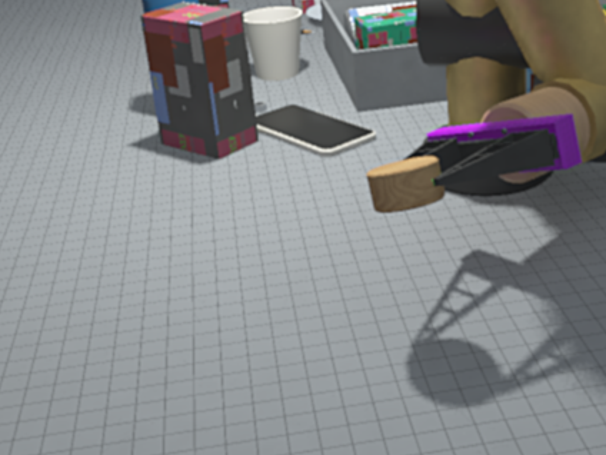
Query: How far apart, point to point, are the box seen at (200, 79) and the point at (382, 156)? (in m)
Result: Around 0.211 m, point to point.
Query: What's the distance from my viewpoint to the point at (382, 156)? (in m)
Result: Somewhere near 1.067 m.
Query: What's the distance to the phone seen at (313, 130) from the camera position? (in m)
Result: I'd estimate 1.134 m.
Query: Which lies at a shorter distance from the camera: the box seen at (200, 79) or the point at (263, 105)?
Result: The box seen at (200, 79) is nearer.
Query: What depth would a depth sensor at the camera report for the point at (67, 120)? (in m)
Result: Depth: 1.272 m.
